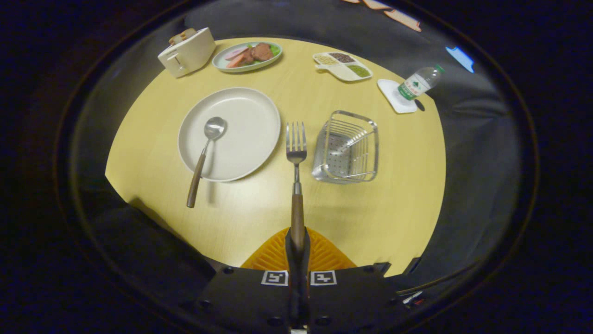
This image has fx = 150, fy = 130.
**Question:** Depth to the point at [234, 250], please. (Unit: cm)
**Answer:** 24.0

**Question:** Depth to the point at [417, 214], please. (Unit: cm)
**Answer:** 29.9

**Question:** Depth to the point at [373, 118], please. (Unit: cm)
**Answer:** 33.5

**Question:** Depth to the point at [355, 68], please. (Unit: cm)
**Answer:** 35.2

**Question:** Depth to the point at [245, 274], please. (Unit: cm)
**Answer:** 6.1

